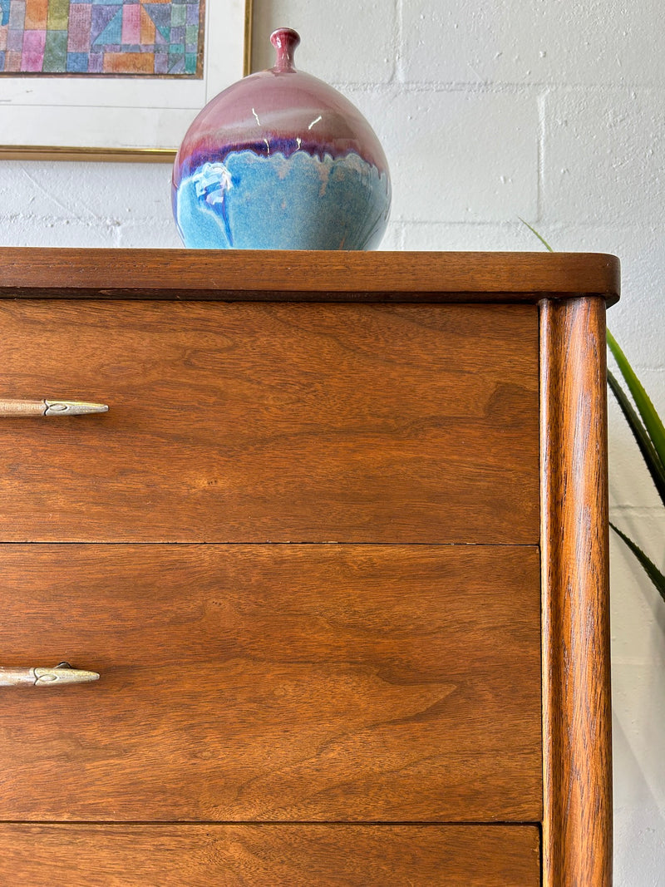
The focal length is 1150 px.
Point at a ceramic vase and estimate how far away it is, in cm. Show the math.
Location: (280, 167)
Edges: (175, 163), (386, 170)
Size in pixels = sqrt((386 - 175)^2 + (170 - 163)^2) = 211 px
Real size ≈ 17.5 cm
Depth = focal length * real size / size in pixels = 1150 * 17.5 / 211 = 95.4 cm
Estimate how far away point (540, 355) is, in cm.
86.1
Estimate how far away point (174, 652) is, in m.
0.839
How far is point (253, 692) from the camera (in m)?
0.836
